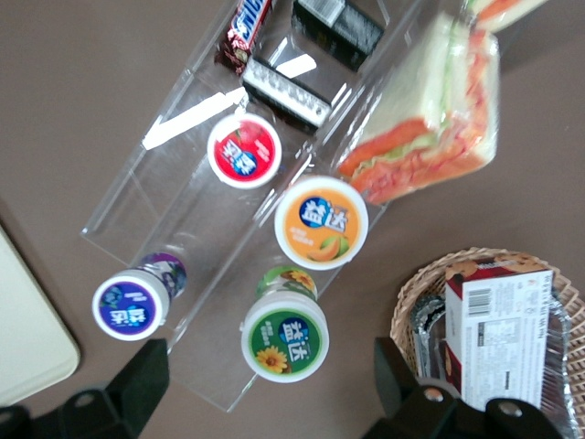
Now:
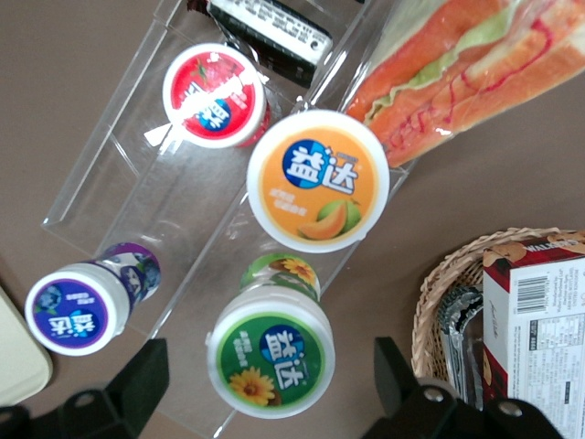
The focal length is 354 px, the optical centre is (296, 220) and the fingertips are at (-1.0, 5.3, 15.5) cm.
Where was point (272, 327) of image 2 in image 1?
[287, 318]
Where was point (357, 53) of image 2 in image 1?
[350, 118]
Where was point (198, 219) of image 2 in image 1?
[219, 235]
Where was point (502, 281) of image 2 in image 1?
[458, 291]
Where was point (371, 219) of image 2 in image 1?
[356, 248]
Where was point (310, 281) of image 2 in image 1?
[310, 287]
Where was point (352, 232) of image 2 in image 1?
[343, 257]
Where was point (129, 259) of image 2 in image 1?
[165, 266]
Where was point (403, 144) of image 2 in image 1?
[381, 191]
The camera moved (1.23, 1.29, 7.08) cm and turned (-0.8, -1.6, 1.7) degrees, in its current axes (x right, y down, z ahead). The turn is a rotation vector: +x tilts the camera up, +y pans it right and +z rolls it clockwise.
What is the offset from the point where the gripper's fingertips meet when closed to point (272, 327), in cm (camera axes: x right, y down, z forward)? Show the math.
Same point in image 1: (287, 318)
Lens distortion: small
Without the rotation = (287, 318) rotated by (0.8, 1.6, -1.7) degrees = (300, 313)
Shift in x = 300 − 272 = 28 px
Pixels from centre = 300 − 296 = 4 px
Depth = (focal length × move right − pixels from centre × move ahead) / shift = (354 × 1.23 − 4 × 7.08) / 28 = (435.42 − 28.32) / 28 = 407.1 / 28 = 14.5 cm
Right of the camera = (x − centre x) × depth / focal length = (272 − 296) × 14.5 / 354 = -1.0 cm
Down from the camera = (y − centre y) × depth / focal length = (327 − 220) × 14.5 / 354 = 4.4 cm
Offset = (right, down, depth) − fingertips = (-1.0, 4.4, 14.5) − (-1.0, 5.3, 15.5) = (0.0, -0.9, -1.0) cm
Between the fingers? maybe
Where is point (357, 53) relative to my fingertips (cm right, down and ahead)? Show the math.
Same point in image 1: (350, 118)
Lens distortion: small
Without the rotation = (350, 118) rotated by (0.8, 1.6, -1.7) degrees = (357, 110)
Shift in y = 110 − 53 = 57 px
Pixels from centre = 110 − 220 = -110 px
Depth = (focal length × move down − pixels from centre × move ahead) / shift = (354 × 1.29 − (-110) × 7.08) / 57 = (456.66 − (-778.8)) / 57 = 1235.46 / 57 = 21.7 cm
Right of the camera = (x − centre x) × depth / focal length = (357 − 296) × 21.7 / 354 = 3.7 cm
Down from the camera = (y − centre y) × depth / focal length = (53 − 220) × 21.7 / 354 = -10.2 cm
Offset = (right, down, depth) − fingertips = (3.7, -10.2, 21.7) − (-1.0, 5.3, 15.5) = (4.7, -15.5, 6.2) cm
Between the fingers? no
